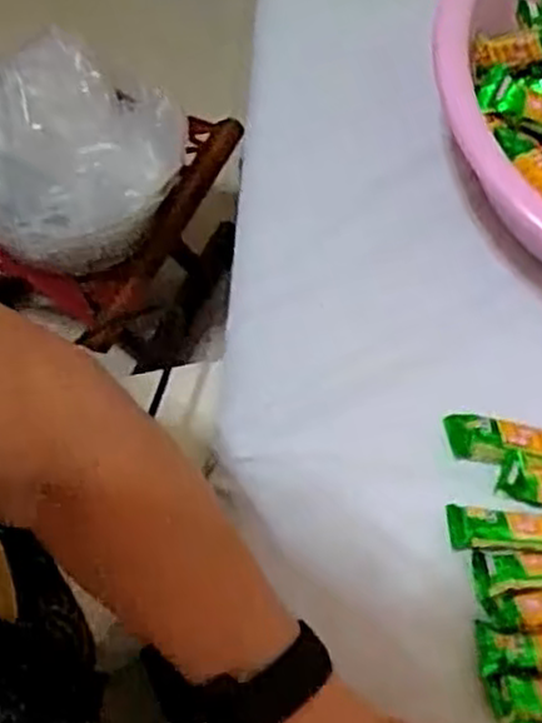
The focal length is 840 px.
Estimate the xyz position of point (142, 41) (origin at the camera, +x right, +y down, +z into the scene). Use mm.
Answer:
(-158, -393, 1020)

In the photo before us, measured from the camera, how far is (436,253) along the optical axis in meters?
0.598

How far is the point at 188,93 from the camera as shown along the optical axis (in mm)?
1067

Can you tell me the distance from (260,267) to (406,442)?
17.3 cm

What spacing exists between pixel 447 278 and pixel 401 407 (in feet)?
0.339

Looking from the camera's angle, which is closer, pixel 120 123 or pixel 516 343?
pixel 516 343

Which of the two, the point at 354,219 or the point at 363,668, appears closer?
the point at 363,668

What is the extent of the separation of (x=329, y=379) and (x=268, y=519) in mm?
103

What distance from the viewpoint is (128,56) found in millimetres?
1028

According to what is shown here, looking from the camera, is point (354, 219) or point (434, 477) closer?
point (434, 477)

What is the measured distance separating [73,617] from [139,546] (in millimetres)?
173

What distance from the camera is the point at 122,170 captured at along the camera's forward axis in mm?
741

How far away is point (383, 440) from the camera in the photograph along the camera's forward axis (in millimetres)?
535

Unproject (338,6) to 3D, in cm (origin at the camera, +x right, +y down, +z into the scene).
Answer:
(7.4, -38.8, 91.5)

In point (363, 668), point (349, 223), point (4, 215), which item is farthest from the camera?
point (4, 215)

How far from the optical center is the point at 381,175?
0.627m

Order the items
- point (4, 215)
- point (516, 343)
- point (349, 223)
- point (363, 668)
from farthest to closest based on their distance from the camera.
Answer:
point (4, 215)
point (349, 223)
point (516, 343)
point (363, 668)

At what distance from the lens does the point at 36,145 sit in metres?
0.746

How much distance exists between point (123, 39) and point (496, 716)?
0.857 m

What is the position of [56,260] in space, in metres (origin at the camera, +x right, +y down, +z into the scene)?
(-0.205, -0.096, 0.795)

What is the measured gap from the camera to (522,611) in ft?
1.587

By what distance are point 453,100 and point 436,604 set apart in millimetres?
294

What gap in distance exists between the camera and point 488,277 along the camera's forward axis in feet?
1.903
